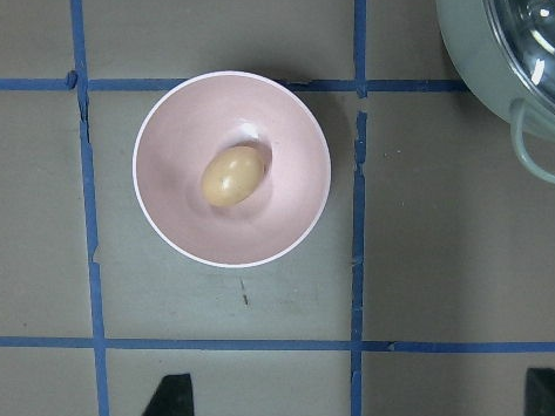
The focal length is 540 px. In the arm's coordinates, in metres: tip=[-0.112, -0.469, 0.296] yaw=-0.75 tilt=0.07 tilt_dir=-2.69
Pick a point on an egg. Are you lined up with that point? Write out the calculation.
Egg: pixel (235, 171)
Going straight down, the gripper lands at: (336, 199)
Error right in the image ≈ -0.079 m
Error up in the image ≈ 0.029 m
Image right, in the arm's axes = (cos(yaw), sin(yaw)) = (cos(-0.75), sin(-0.75)) = (0.732, -0.682)
Image up, in the arm's axes = (-sin(yaw), cos(yaw)) = (0.682, 0.732)
Move = error right × image right + error up × image up = -0.079 × (0.732, -0.682) + 0.029 × (0.682, 0.732) = (-0.038, 0.075) m
New position = tip + move = (-0.112, -0.469) + (-0.038, 0.075) = (-0.150, -0.394) m
Distance to move = √((-0.038)² + 0.075²) = 0.084 m
Lined up (within 0.02 m)? 0.084 ≥ 0.02, so no
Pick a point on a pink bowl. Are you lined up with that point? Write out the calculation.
Pink bowl: pixel (214, 113)
Going straight down, the gripper lands at: (336, 199)
Error right in the image ≈ -0.096 m
Error up in the image ≈ 0.073 m
Image right, in the arm's axes = (cos(yaw), sin(yaw)) = (cos(-0.75), sin(-0.75)) = (0.732, -0.682)
Image up, in the arm's axes = (-sin(yaw), cos(yaw)) = (0.682, 0.732)
Move = error right × image right + error up × image up = -0.096 × (0.732, -0.682) + 0.073 × (0.682, 0.732) = (-0.020, 0.119) m
New position = tip + move = (-0.112, -0.469) + (-0.020, 0.119) = (-0.132, -0.350) m
Distance to move = √((-0.020)² + 0.119²) = 0.121 m
Lined up (within 0.02 m)? 0.121 ≥ 0.02, so no
